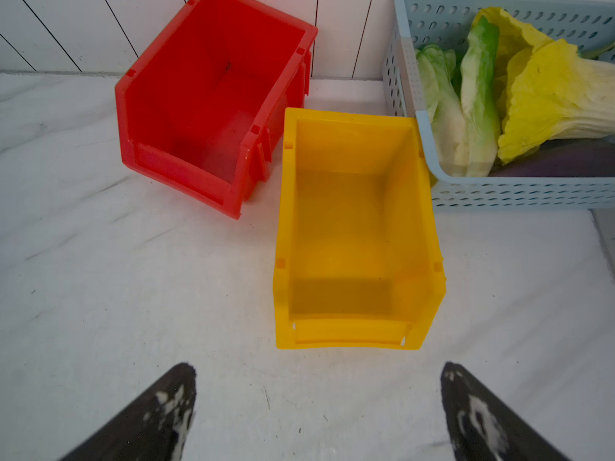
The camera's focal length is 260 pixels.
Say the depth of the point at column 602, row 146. 259mm
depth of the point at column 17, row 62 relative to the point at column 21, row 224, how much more 69mm
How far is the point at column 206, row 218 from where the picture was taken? 265mm
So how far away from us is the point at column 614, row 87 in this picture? 249mm
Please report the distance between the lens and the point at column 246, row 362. 229mm
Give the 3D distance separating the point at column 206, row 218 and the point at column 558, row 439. 383mm
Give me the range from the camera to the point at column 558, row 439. 224mm
